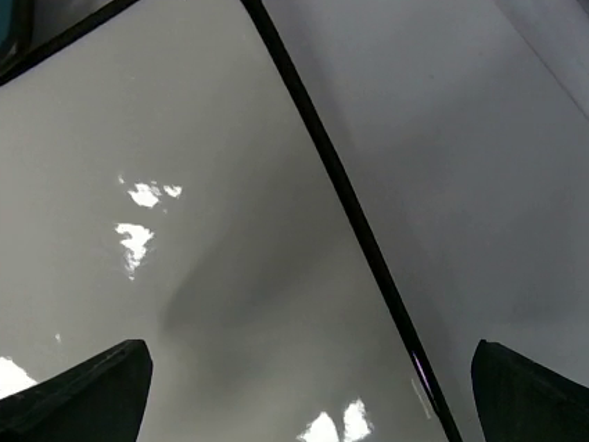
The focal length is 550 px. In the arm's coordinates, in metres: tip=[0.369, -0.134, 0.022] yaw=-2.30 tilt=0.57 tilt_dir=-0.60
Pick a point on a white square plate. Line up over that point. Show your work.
White square plate: pixel (146, 293)
Going straight down, the gripper lands at: (309, 340)
Offset right in the picture ≈ -0.050 m
Offset up in the picture ≈ 0.012 m
Picture right, in the arm's axes = (cos(yaw), sin(yaw)) = (cos(-2.30), sin(-2.30)) = (-0.666, -0.746)
Picture up, in the arm's axes = (-sin(yaw), cos(yaw)) = (0.746, -0.666)
Move = offset right * picture right + offset up * picture up = -0.050 * (-0.666, -0.746) + 0.012 * (0.746, -0.666) = (0.042, 0.029) m
New position = tip + move = (0.369, -0.134) + (0.042, 0.029) = (0.411, -0.105) m
Length of the move = sqrt(0.042^2 + 0.029^2) = 0.051 m
Lined up before moving (within 0.02 m)? 0.051 >= 0.02, so no
